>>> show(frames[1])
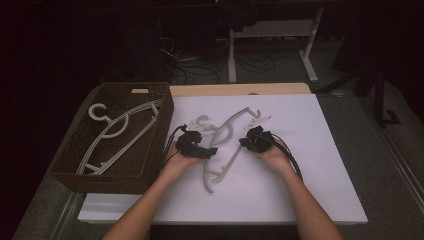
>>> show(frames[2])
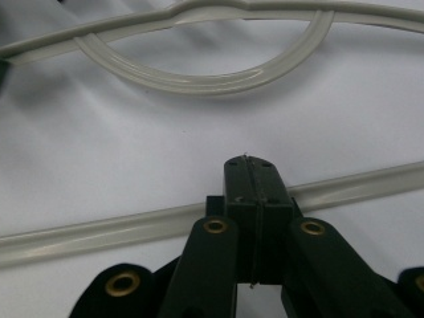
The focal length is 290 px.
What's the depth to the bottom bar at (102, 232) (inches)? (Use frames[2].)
The camera is 3.6 inches from the bottom bar at (102, 232).
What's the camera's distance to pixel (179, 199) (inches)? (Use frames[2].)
Looks like 3.9 inches.
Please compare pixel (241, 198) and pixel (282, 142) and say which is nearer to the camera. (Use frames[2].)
Going with pixel (241, 198).
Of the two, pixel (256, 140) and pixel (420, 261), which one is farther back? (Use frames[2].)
Probably pixel (256, 140).
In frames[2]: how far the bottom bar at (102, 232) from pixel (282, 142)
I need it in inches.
About 2.9 inches apart.
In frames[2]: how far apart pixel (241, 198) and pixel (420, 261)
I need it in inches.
Around 2.4 inches, point to point.
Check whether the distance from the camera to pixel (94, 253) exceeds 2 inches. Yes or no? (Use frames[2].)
Yes
